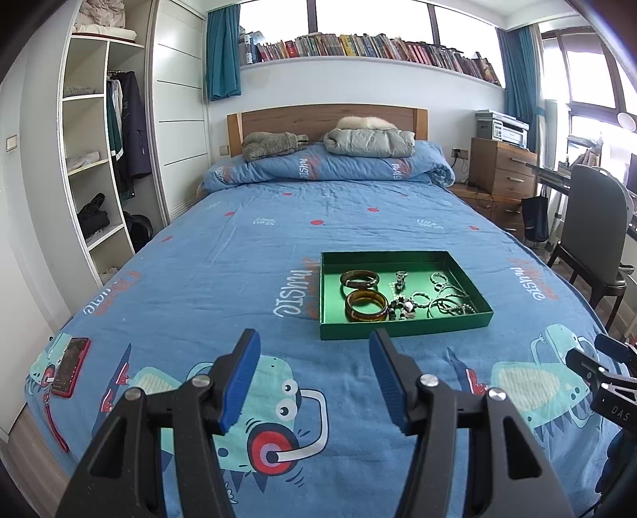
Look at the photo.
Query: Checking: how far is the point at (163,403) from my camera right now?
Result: 2.6 in
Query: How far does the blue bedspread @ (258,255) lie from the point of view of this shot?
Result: 23.6 in
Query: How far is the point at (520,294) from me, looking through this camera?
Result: 15.7 in
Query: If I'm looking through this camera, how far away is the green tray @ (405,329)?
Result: 13.6 in
